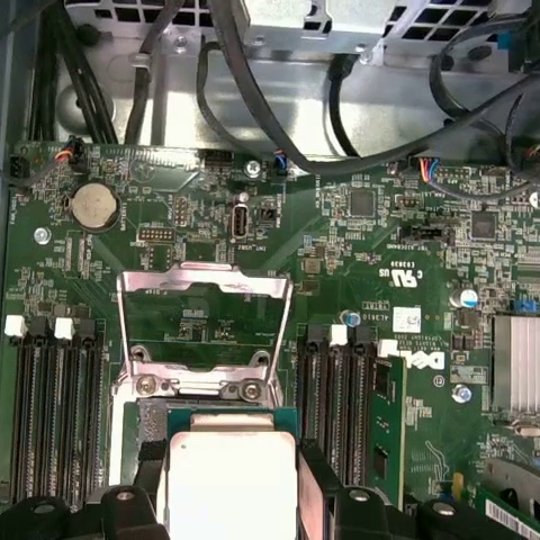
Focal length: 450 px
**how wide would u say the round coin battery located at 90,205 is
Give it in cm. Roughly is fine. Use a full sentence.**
To grasp the round coin battery located at 90,205, the gripper must open about 2cm.

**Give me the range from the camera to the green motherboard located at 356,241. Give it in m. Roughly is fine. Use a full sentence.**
In camera coordinates, the green motherboard located at 356,241 has a depth of 0.21m.

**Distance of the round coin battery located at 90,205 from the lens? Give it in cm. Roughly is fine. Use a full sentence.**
The z-distance from the camera to the round coin battery located at 90,205 is 20cm.

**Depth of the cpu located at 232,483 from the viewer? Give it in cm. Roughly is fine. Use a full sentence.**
The depth of the cpu located at 232,483 is 14cm.

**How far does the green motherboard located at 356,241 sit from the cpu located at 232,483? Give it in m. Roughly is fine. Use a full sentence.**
Measured in 3D, the distance from the cpu located at 232,483 to the green motherboard located at 356,241 is 0.12m.

